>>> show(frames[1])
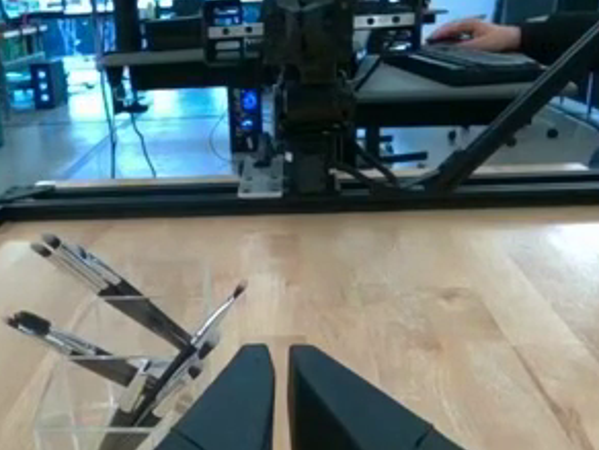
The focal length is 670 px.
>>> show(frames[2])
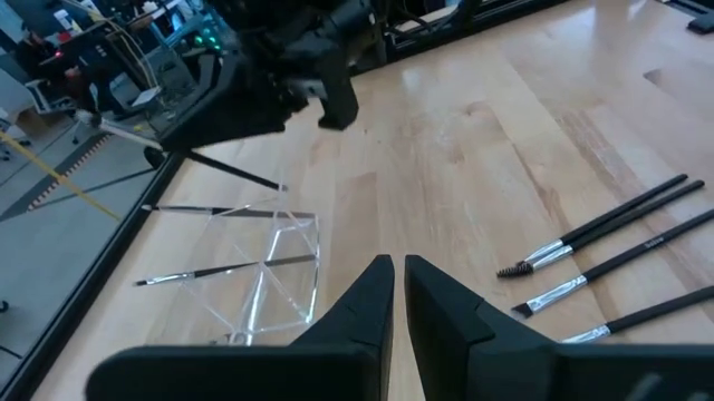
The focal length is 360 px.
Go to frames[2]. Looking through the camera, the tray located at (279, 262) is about 356 mm away.
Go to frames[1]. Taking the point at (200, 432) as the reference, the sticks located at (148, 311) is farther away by 290 mm.
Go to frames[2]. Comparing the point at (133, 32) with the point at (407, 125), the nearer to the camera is the point at (407, 125).
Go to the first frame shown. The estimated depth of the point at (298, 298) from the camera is 559 mm.
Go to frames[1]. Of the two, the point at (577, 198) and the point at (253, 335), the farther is the point at (577, 198).
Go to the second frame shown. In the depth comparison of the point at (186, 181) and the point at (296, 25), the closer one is the point at (296, 25).
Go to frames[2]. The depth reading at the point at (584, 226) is 260 mm.
